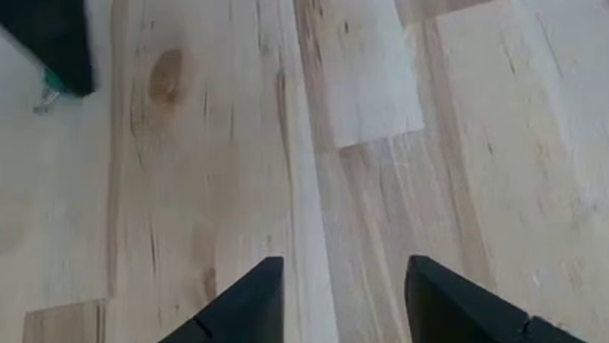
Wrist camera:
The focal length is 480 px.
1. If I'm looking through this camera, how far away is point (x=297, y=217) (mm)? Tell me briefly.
It's about 181 mm away.
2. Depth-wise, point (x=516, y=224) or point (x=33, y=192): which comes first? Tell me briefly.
Looks like point (x=516, y=224).
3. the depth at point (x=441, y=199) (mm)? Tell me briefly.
I'd estimate 169 mm.
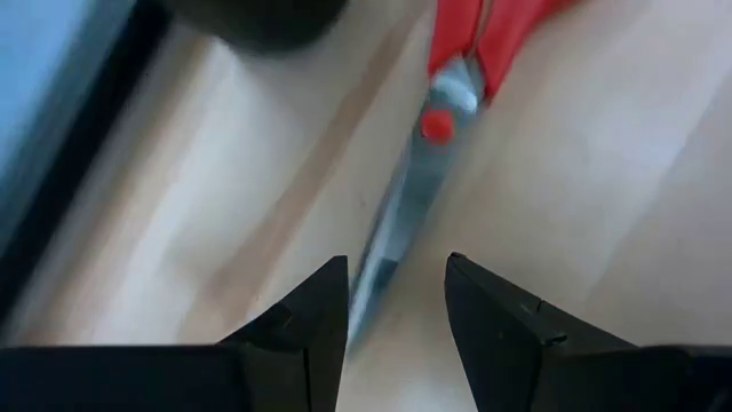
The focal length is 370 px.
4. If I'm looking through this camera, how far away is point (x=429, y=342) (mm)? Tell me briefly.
It's about 114 mm away.
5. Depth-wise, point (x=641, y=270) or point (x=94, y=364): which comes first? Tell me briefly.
Looks like point (x=94, y=364).
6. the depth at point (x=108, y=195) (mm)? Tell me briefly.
I'd estimate 150 mm.
